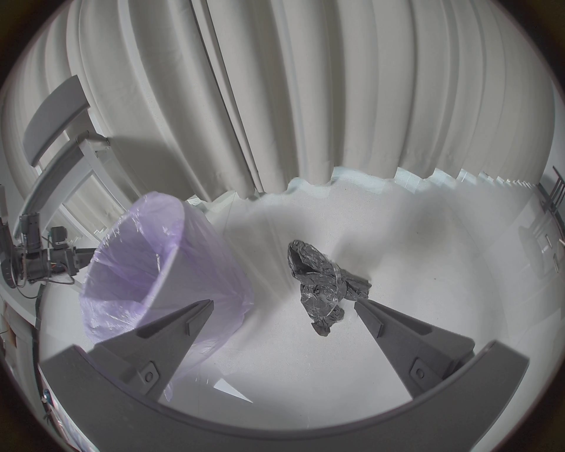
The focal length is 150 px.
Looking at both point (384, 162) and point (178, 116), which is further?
point (384, 162)

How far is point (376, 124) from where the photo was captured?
345 mm

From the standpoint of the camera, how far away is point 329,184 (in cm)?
52.7

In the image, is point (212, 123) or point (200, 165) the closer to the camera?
point (212, 123)

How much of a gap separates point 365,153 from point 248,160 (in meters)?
0.37

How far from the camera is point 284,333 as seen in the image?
0.26 m

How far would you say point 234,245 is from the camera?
0.43 m

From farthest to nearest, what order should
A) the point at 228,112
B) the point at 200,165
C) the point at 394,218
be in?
the point at 200,165 > the point at 394,218 > the point at 228,112

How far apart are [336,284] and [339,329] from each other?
153 millimetres

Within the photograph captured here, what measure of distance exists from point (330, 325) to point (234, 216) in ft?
1.41

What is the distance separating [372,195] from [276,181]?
1.054 ft

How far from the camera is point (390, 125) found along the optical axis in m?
0.32

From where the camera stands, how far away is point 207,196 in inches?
20.50

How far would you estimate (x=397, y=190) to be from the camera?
1.485 ft

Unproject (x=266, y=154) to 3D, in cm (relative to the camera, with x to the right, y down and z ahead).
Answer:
(-4.3, -19.9, 39.4)

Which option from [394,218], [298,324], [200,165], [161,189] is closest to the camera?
[298,324]

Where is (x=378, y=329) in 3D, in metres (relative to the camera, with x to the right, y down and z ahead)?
(0.052, 0.056, 0.063)

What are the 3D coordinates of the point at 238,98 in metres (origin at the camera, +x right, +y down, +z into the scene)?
(-0.103, -0.303, 0.287)

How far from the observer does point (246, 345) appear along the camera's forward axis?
0.834ft

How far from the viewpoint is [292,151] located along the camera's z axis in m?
0.45

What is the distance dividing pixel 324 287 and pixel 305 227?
24.6 centimetres

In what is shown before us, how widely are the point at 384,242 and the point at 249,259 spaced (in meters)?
0.35
